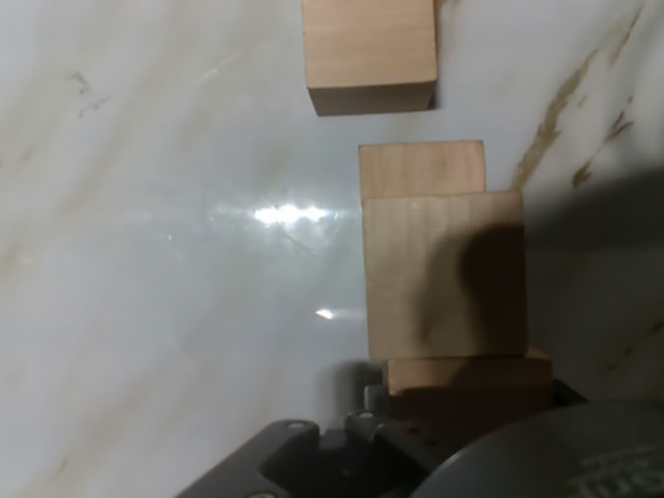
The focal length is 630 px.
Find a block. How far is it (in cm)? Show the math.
Position in the image: (370, 36)
Endpoints: (304, 57), (435, 57)
Size in the image = 435 - 304 = 131 px
Physical size ≈ 5.0 cm
Depth = focal length * physical size / size in the image = 630 * 5.0 / 131 = 24.0 cm
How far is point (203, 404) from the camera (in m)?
0.288
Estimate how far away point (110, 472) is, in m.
0.289
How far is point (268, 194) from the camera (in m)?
0.288
